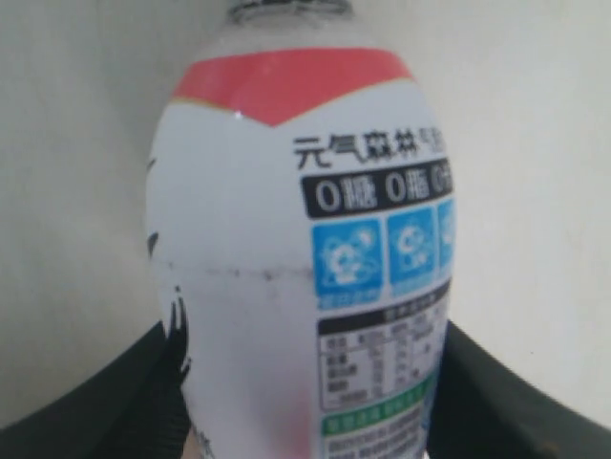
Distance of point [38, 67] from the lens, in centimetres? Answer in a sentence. The range from the camera to point [38, 67] is 13.4 centimetres.
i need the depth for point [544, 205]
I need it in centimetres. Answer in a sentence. Relative to the camera, point [544, 205] sits at a depth of 15.6 centimetres.
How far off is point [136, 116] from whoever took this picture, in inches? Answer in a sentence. Looking through the camera, point [136, 116] is about 5.4 inches away.
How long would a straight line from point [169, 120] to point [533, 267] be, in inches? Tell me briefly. Straight-line distance, point [169, 120] to point [533, 267]: 5.3 inches.
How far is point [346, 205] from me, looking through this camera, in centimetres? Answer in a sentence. From where the picture was taken, point [346, 205] is about 7.0 centimetres away.
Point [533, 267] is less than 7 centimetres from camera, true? nope
